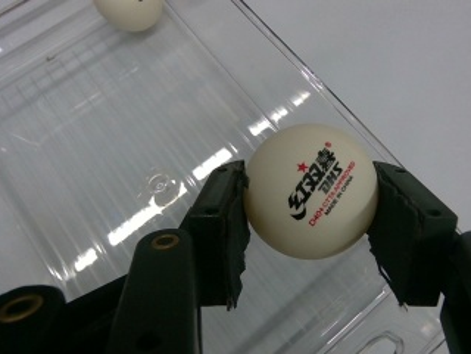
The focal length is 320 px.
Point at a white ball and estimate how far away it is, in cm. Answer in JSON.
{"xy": [131, 15], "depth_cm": 18.7}
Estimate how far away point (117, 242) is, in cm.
18.2
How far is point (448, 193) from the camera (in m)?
0.190
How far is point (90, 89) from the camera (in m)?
0.206
